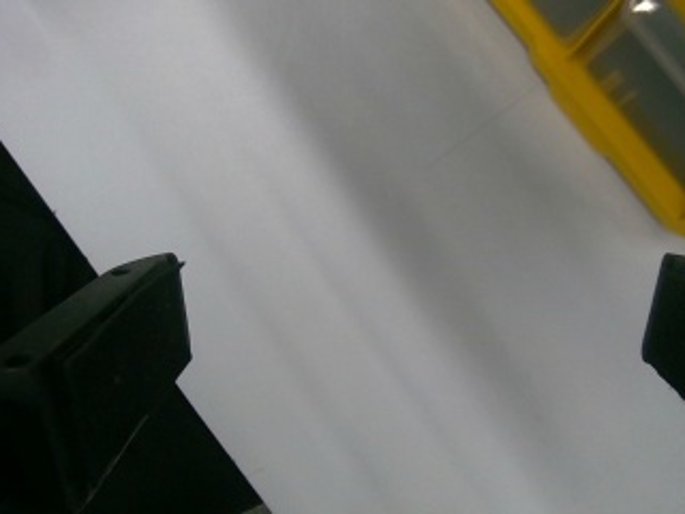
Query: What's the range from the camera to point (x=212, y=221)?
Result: 31.0 cm
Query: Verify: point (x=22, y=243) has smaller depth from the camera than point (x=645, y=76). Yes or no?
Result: no
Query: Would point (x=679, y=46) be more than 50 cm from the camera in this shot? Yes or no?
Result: no
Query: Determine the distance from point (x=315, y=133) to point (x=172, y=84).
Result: 10.1 cm
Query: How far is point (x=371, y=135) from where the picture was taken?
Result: 30.8 cm
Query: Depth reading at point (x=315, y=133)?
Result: 31.0 cm
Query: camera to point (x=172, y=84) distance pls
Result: 31.6 cm
